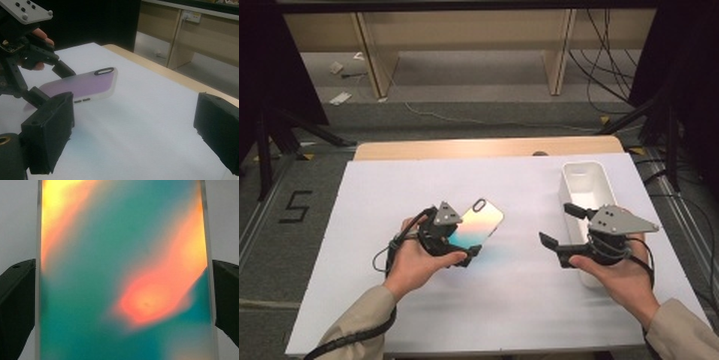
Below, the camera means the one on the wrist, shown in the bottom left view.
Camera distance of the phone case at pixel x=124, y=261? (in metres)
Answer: 0.080 m
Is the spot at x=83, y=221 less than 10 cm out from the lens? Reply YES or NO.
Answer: YES
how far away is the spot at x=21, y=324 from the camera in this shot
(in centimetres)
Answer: 7.5 cm
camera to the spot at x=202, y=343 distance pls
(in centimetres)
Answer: 8.4 cm
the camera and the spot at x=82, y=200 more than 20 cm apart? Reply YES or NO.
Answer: NO
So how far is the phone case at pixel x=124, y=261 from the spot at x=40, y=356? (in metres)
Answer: 0.043 m
